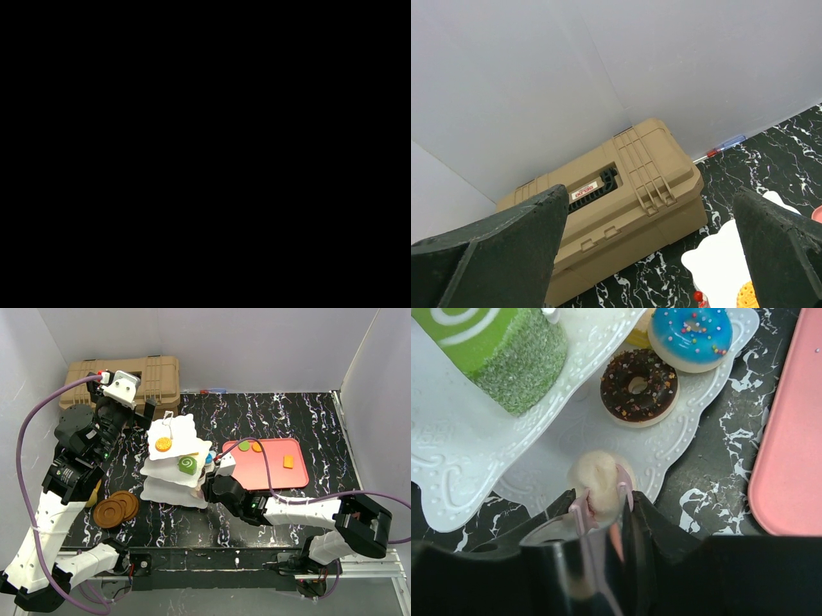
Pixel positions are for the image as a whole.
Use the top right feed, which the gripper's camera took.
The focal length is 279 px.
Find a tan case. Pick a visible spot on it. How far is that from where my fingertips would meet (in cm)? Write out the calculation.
Where the fingertips would meet: at (649, 189), depth ≈ 14.9 cm
Tan case: at (631, 186), depth ≈ 51.8 cm
Forward = object depth − fingertip depth = 51.8 − 14.9 = 36.9 cm
Right of the fingertips ≈ -4.0 cm
Down from the fingertips ≈ 3.7 cm
Distance = √(forward² + right² + down²) = √(36.9² + (-4.0)² + 3.7²) = 37.3 cm
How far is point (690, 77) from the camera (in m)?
0.674
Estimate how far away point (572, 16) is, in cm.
53.7
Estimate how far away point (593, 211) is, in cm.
51.2
